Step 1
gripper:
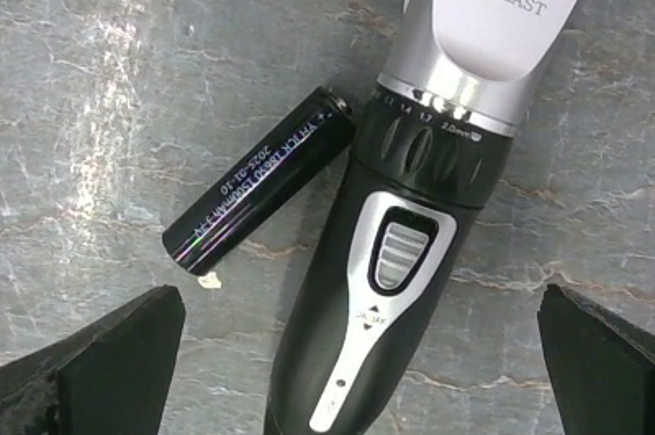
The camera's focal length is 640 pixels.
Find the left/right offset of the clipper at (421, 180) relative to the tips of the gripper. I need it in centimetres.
right: 1.5

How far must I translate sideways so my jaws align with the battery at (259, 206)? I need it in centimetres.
left: 2.9

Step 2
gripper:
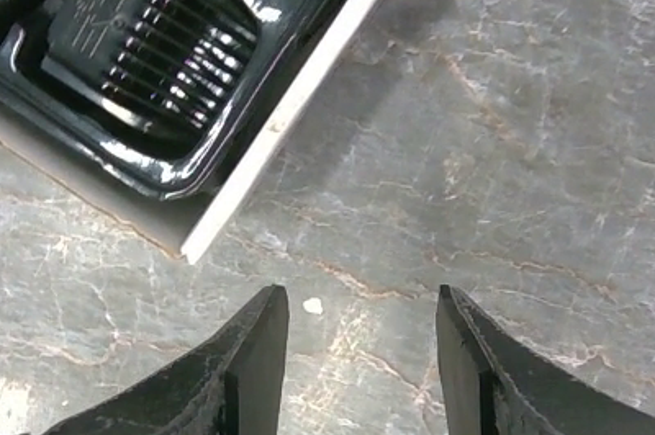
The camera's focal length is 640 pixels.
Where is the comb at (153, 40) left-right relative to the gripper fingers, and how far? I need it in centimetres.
left: 5.9

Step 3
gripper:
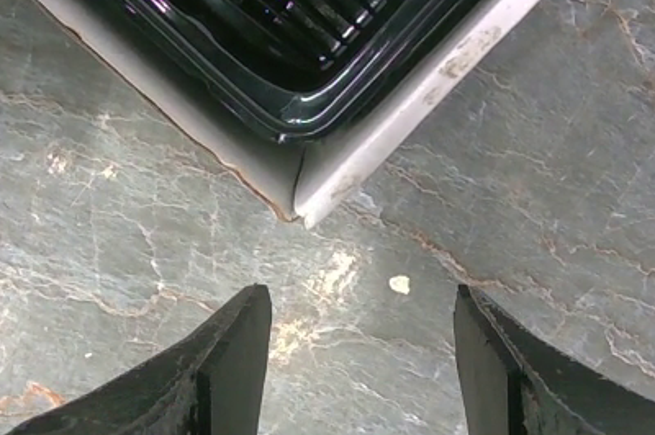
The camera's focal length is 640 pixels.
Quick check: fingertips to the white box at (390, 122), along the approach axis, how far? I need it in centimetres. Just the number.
1.8

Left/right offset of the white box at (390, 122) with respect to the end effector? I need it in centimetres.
right: 0.6

